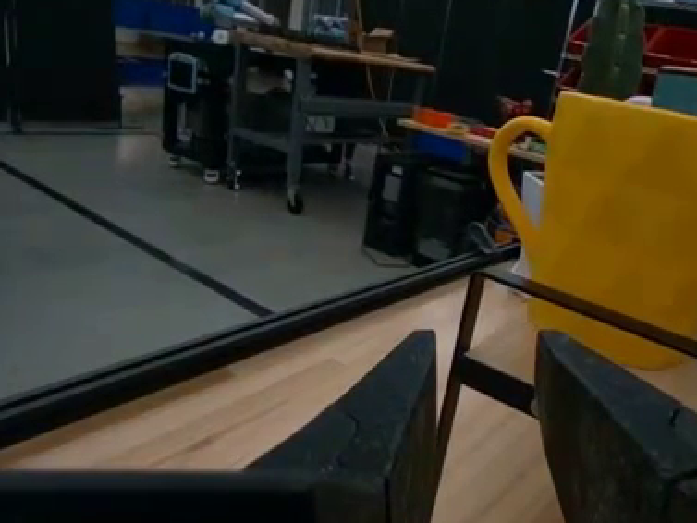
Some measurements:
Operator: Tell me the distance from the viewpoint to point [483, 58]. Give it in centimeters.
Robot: 439.1 cm.
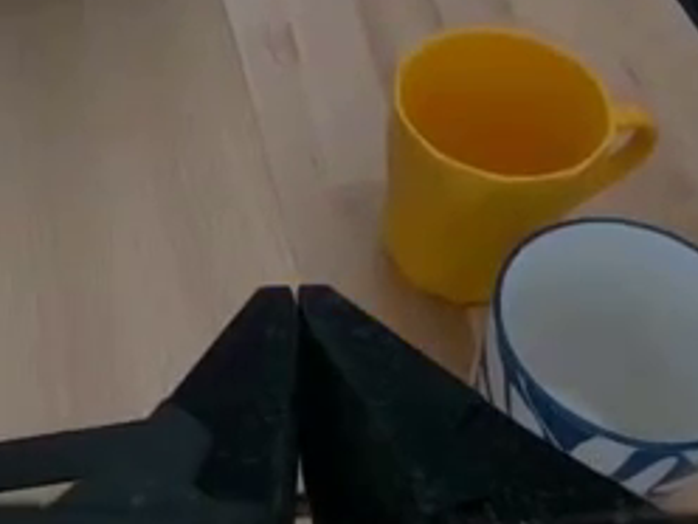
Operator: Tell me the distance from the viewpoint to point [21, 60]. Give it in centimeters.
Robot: 28.9 cm.
